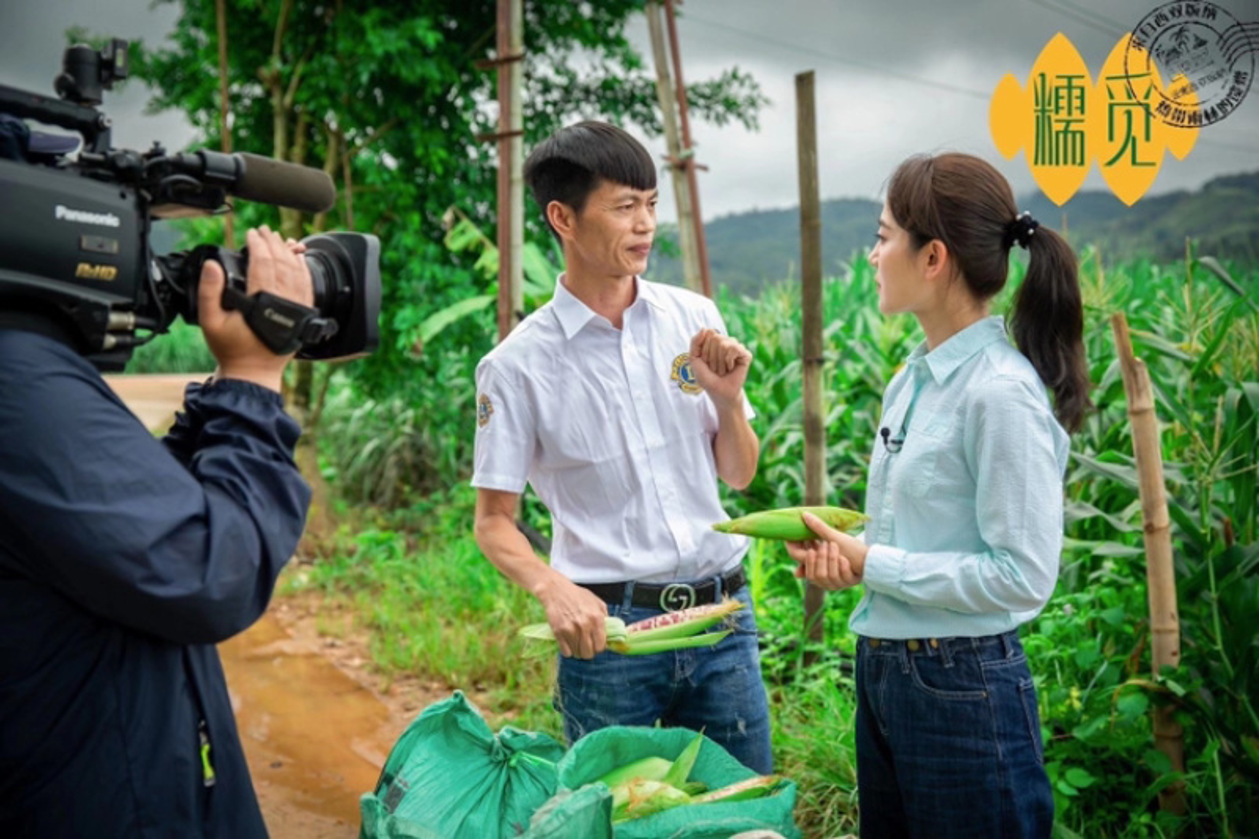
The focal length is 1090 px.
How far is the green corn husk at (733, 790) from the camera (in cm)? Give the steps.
Endpoints: (694, 803), (784, 779)
Physical size: about 14.9 cm
Size in the image = sqrt((784 - 694)^2 + (803 - 779)^2) = 93 px
Distance from the camera = focal length * physical size / size in the image = 1090 * 14.9 / 93 = 174.6 cm
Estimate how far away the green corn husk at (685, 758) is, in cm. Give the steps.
Endpoints: (701, 734), (674, 786)
Physical size: about 9.7 cm
Size in the image = sqrt((701 - 674)^2 + (786 - 734)^2) = 59 px
Distance from the camera = focal length * physical size / size in the image = 1090 * 9.7 / 59 = 179.2 cm
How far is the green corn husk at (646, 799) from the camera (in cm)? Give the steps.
Endpoints: (612, 818), (689, 794)
Physical size: about 12.5 cm
Size in the image = sqrt((689 - 612)^2 + (818 - 794)^2) = 81 px
Distance from the camera = focal length * physical size / size in the image = 1090 * 12.5 / 81 = 168.2 cm
